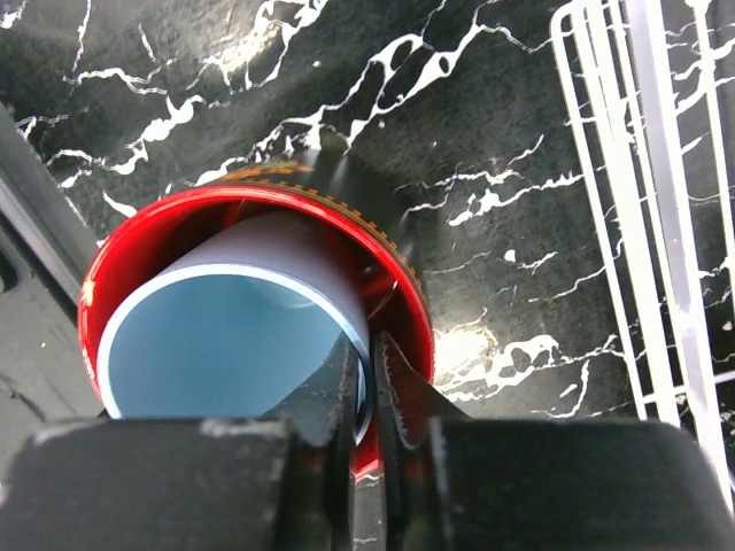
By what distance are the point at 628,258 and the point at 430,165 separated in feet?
0.37

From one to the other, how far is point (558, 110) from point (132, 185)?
0.21 meters

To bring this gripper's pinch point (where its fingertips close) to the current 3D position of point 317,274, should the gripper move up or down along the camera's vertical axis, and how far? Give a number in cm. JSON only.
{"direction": "up", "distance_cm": 2.1}

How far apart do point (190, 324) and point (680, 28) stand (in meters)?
0.23

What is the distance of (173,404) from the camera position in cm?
14.2

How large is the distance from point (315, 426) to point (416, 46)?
182 mm

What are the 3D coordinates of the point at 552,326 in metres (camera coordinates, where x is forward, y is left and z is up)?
(0.244, -0.098, -0.025)

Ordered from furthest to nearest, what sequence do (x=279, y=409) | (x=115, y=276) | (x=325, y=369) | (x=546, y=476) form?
(x=115, y=276) → (x=325, y=369) → (x=279, y=409) → (x=546, y=476)

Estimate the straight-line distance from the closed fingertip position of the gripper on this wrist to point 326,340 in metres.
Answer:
0.04

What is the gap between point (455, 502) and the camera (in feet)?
0.12

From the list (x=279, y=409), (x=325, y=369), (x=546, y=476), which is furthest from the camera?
(x=325, y=369)

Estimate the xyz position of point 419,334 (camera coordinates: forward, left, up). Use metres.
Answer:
(0.128, -0.014, -0.015)

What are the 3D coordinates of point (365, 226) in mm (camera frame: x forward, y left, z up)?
(119, 2, 14)

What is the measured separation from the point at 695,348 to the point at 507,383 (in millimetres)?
144

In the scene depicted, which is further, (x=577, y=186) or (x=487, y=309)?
(x=487, y=309)

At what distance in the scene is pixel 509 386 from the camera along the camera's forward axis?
0.849ft

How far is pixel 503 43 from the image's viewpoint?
0.20 metres

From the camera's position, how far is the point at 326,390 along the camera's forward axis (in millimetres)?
91

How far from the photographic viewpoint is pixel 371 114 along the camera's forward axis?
8.27 inches

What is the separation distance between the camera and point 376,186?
0.22 m

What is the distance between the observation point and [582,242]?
8.93 inches

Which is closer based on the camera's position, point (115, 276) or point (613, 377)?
point (115, 276)

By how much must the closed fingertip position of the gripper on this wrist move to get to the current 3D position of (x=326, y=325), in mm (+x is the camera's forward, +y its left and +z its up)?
(45, 18, 0)

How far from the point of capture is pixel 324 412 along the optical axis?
0.262 ft

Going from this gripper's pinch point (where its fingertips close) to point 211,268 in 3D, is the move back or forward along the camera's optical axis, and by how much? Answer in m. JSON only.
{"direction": "back", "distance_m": 0.039}

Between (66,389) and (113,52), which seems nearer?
(113,52)

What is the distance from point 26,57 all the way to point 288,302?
168 millimetres
